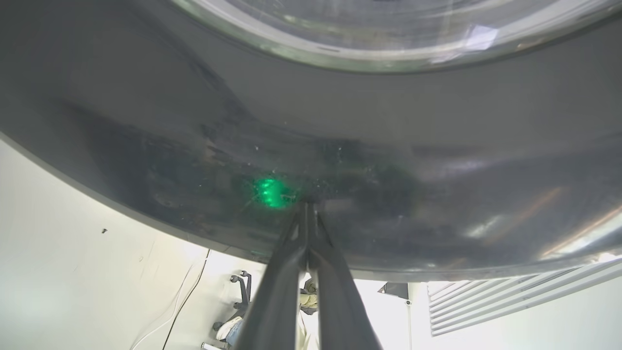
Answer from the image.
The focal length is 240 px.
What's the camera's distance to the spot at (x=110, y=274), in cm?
about 62.1 cm

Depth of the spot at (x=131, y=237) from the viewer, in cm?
about 68.2 cm

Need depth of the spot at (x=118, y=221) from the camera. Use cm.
about 61.7 cm

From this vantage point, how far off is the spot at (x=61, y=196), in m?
about 0.443 m

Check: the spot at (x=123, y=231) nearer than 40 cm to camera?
no

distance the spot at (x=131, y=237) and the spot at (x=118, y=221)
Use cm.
about 8.7 cm

